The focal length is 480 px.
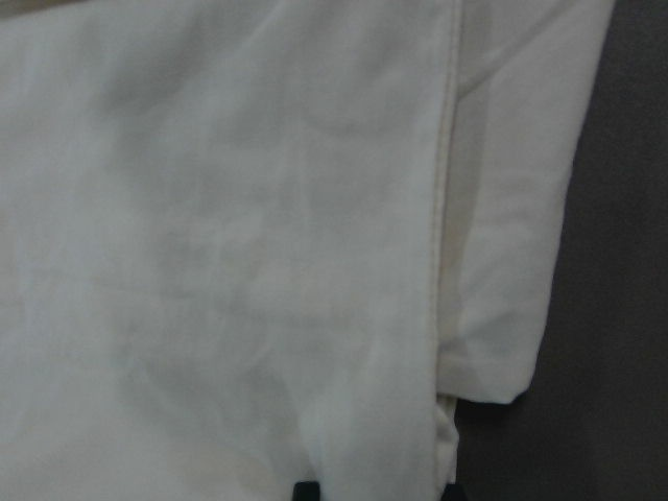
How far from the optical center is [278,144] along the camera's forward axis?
0.512ft

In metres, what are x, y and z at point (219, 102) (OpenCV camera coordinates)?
(-0.038, -0.048, 0.160)

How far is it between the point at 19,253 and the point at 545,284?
0.186m

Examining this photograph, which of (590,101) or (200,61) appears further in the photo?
(200,61)

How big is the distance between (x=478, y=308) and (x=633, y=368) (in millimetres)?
48

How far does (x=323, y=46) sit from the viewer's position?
0.491ft

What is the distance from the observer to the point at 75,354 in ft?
0.579

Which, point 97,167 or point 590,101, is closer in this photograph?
point 590,101

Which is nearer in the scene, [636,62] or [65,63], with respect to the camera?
[636,62]

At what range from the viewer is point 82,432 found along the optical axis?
0.579 ft

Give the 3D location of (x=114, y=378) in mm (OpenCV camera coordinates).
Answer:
(-79, 46, 172)

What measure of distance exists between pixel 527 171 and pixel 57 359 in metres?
0.175

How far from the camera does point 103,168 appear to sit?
0.172m

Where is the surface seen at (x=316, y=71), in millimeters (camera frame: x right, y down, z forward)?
(-6, -55, 151)

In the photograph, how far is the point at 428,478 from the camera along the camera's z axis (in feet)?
0.452

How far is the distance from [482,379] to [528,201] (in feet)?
0.175

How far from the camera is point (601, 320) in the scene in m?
0.140

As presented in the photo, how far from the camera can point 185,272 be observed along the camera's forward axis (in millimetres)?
162

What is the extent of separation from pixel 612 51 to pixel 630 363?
0.293 feet

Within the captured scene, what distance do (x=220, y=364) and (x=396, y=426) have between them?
0.195 ft

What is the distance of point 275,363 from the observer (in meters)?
0.152
